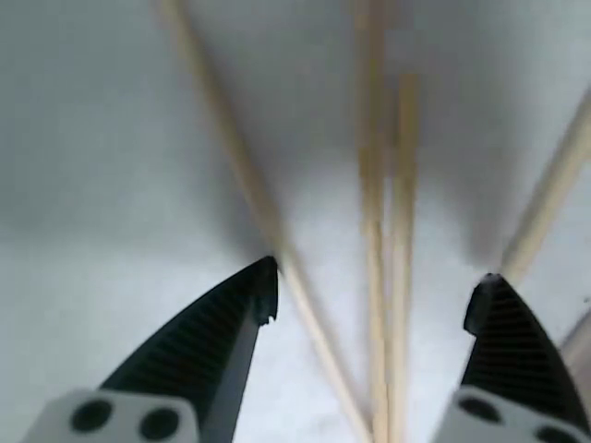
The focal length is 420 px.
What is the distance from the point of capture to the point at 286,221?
0.420 feet

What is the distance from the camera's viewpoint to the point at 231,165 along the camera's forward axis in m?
0.120

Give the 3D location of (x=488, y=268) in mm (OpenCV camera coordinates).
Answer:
(65, 17, 138)

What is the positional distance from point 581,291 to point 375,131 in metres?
0.093

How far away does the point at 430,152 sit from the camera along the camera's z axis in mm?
122

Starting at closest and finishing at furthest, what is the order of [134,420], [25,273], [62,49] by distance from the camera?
[134,420] < [62,49] < [25,273]

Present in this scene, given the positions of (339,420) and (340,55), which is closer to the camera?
(340,55)

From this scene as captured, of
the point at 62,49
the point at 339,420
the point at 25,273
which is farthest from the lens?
the point at 339,420

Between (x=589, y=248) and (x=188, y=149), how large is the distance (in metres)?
0.130

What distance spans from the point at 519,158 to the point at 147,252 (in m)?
0.115

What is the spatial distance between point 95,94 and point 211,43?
3.4 centimetres

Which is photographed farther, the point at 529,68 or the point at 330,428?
the point at 330,428

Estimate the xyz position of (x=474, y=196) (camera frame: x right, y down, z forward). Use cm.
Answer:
(5.6, -0.6, 12.8)

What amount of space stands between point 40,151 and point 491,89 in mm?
125

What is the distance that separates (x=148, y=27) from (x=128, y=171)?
1.52 inches

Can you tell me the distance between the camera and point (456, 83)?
11.4 centimetres

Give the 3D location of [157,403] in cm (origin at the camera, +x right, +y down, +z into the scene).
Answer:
(-2.4, 3.4, 7.7)

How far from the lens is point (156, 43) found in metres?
0.107

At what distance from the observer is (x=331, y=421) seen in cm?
16.1

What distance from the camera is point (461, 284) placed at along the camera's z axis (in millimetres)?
140

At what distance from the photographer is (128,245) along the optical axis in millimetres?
128

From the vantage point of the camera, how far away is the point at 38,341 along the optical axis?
0.459 ft

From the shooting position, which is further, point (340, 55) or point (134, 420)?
point (340, 55)
